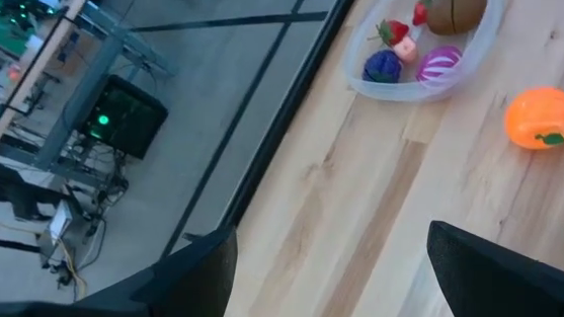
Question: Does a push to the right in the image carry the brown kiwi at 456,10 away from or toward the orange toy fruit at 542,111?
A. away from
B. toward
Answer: B

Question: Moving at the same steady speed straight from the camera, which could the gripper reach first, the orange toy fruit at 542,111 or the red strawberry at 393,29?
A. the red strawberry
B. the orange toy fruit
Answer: B

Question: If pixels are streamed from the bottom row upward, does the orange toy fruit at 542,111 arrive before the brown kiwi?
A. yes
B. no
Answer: A

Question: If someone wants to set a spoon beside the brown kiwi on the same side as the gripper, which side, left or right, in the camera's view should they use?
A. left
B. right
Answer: A

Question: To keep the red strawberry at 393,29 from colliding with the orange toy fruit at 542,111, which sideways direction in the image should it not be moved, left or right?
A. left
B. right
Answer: B

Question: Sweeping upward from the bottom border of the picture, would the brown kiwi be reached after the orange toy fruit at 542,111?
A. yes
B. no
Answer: A

